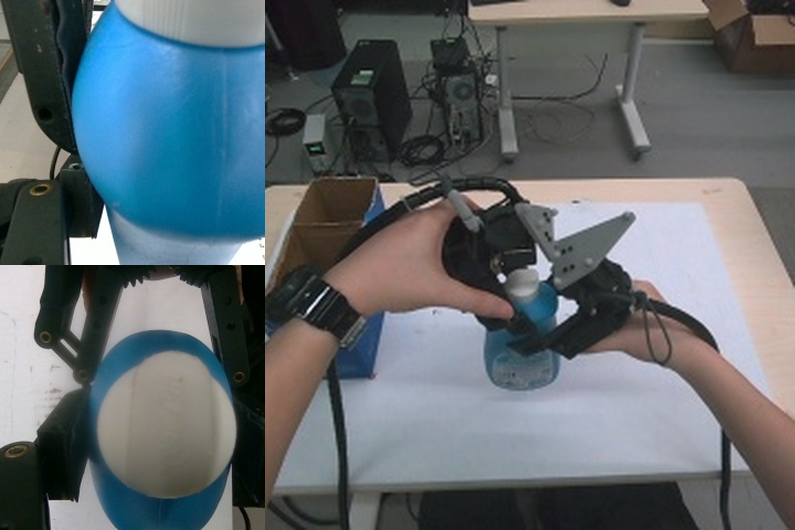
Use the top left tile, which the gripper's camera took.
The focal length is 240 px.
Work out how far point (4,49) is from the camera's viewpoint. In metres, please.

Approximately 1.556 metres.

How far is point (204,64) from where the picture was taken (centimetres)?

Approximately 4.5 centimetres.

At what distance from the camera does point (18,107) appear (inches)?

Approximately 50.7 inches.

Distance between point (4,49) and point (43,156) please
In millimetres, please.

Approximately 882 millimetres.

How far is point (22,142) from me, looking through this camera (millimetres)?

Approximately 1150 millimetres.

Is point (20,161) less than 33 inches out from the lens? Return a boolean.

False

